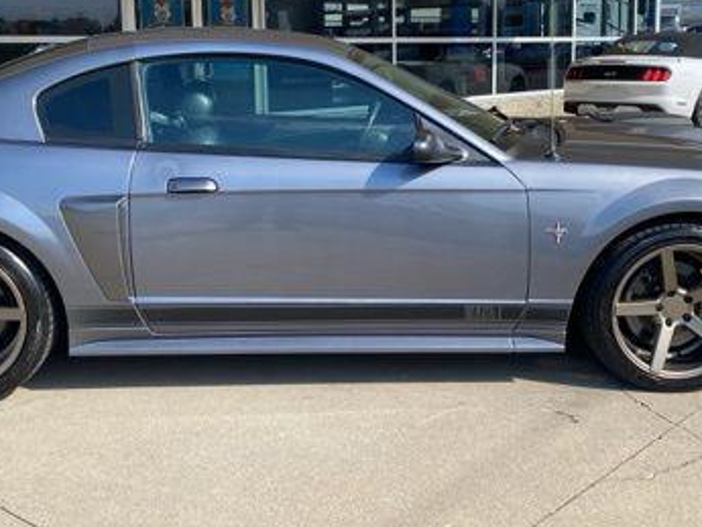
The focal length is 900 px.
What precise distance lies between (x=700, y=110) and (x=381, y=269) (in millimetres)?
10672

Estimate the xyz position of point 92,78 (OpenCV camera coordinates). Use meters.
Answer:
(-1.11, -0.79, 3.77)

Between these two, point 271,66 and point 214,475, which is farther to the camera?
point 271,66

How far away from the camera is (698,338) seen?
395cm

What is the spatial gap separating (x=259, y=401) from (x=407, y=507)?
3.30 feet

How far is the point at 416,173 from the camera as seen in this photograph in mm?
3690

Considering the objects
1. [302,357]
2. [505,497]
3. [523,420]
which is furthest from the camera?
[302,357]

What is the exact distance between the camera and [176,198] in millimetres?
3642

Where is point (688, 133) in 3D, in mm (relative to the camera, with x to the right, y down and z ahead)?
(1716, -667, 4636)

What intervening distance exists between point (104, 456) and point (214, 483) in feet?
1.54

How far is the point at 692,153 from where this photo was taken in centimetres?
408

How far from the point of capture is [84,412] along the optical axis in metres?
3.71

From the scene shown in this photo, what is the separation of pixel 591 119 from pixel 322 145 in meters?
1.95

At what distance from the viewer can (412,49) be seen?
14.6 m

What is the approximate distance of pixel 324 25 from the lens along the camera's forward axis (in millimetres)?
13042

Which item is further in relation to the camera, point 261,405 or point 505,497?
point 261,405

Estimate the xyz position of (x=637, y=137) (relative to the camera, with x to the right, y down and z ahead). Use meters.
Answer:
(1.38, -0.61, 4.37)

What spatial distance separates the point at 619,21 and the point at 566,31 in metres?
2.33

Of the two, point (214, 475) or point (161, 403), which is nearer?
point (214, 475)

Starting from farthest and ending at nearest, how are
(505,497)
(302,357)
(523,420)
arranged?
(302,357) > (523,420) > (505,497)

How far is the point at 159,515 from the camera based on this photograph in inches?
116

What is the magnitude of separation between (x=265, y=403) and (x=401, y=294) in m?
0.73

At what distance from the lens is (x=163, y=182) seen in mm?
3641
